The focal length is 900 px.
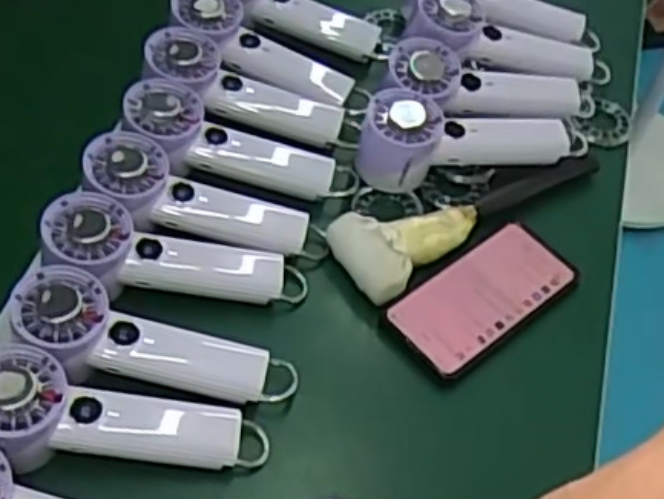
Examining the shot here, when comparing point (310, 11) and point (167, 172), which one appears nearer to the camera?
point (167, 172)

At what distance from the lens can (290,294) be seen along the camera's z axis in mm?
687

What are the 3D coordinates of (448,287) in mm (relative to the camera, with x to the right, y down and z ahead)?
(87, 29, 680)

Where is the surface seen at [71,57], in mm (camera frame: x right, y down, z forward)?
(-398, -293, 1368)

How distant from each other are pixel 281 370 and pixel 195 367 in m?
0.061

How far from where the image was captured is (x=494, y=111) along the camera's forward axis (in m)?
0.793

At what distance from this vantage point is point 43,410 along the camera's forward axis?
21.63 inches

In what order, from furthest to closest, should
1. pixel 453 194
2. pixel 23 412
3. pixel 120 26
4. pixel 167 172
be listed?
pixel 120 26
pixel 453 194
pixel 167 172
pixel 23 412

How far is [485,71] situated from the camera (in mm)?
809

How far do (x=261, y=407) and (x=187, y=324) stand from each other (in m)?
0.077

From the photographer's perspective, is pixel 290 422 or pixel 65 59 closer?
pixel 290 422

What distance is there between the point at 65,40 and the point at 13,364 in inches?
35.53

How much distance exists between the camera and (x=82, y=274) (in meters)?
0.604

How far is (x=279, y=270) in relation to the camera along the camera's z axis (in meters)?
0.674

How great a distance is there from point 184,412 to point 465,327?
0.219m

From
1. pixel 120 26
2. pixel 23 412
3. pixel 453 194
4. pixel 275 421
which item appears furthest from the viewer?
pixel 120 26

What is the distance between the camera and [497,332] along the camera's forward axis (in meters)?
0.680

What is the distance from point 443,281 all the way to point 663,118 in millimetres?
1427

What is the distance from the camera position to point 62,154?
4.749 feet

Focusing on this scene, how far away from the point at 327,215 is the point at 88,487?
0.978 feet

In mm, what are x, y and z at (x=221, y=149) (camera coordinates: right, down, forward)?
(-88, -79, 718)

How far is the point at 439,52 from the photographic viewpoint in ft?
2.578
